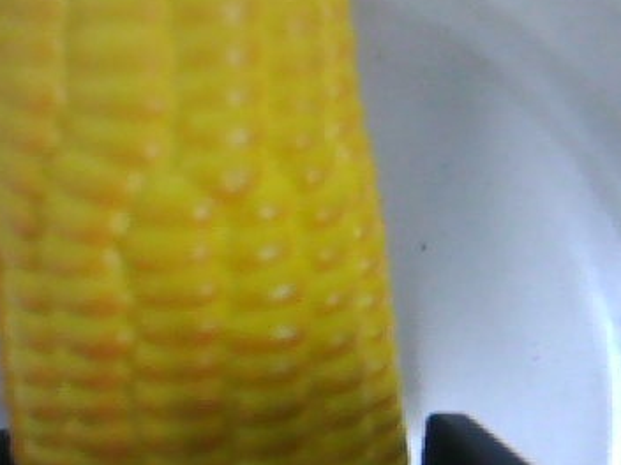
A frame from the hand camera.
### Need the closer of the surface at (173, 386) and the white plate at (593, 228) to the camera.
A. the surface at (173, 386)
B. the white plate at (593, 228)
A. the surface at (173, 386)

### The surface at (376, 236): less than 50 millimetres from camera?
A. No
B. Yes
A. No

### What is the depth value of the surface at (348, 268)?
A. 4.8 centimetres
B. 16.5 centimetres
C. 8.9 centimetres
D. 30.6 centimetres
C. 8.9 centimetres

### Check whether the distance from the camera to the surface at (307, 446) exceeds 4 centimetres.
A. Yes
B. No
A. Yes

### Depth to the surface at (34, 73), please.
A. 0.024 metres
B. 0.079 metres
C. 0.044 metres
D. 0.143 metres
B. 0.079 metres

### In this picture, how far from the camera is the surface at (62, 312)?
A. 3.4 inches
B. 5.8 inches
A. 3.4 inches

